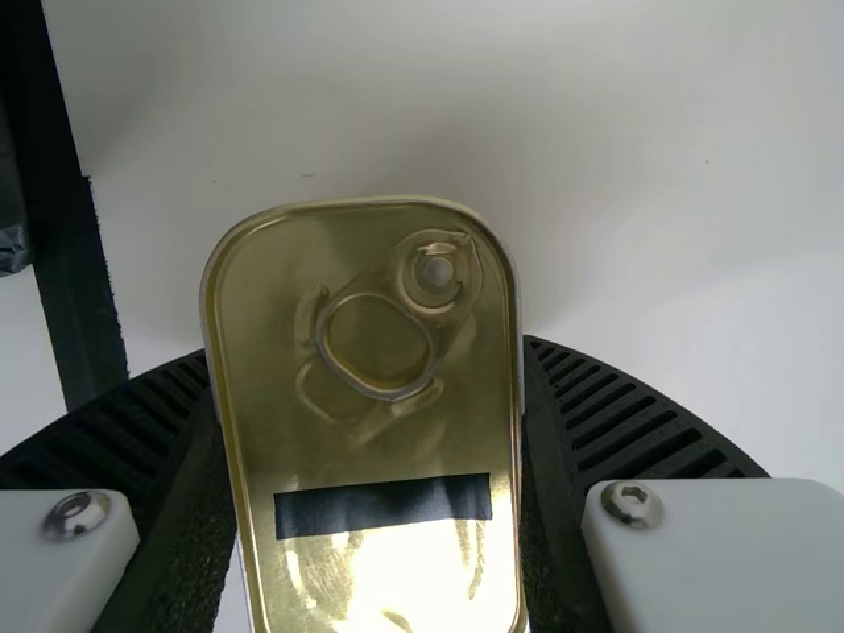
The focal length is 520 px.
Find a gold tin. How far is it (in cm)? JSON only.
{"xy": [361, 317], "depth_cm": 8.9}
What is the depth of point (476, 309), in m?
0.090
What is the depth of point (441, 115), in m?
0.143
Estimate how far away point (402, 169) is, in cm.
14.4
